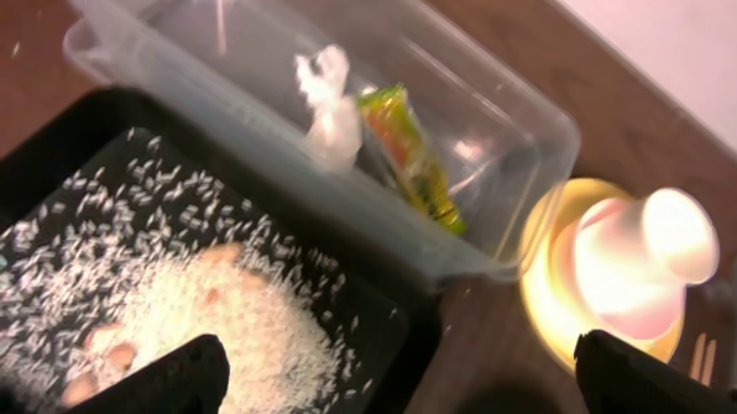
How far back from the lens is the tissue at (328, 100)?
About 0.296 m

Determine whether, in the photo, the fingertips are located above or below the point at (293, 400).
Above

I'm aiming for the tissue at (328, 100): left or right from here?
Left

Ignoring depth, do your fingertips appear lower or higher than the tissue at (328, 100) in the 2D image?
Lower

